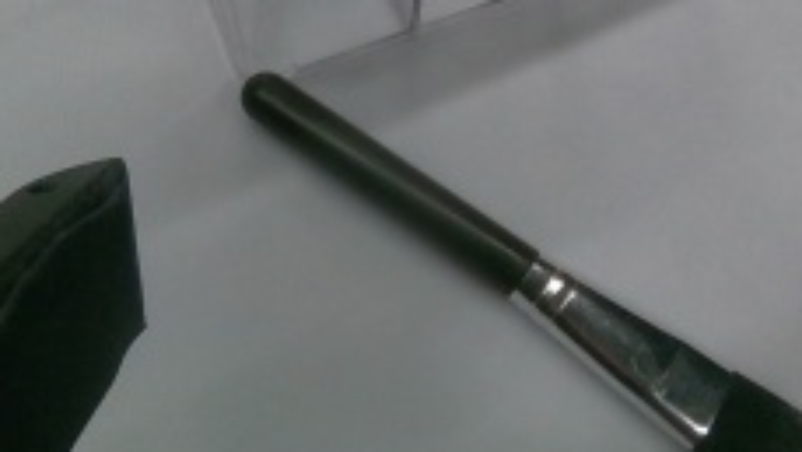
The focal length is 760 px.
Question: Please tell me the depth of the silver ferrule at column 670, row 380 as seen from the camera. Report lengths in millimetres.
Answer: The silver ferrule at column 670, row 380 sits about 149 mm away.

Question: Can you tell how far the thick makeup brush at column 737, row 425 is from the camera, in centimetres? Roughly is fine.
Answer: About 15 cm.

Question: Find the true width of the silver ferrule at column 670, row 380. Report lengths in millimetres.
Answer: Maybe 13 mm.

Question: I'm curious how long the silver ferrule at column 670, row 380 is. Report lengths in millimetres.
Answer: It comes to about 45 mm.

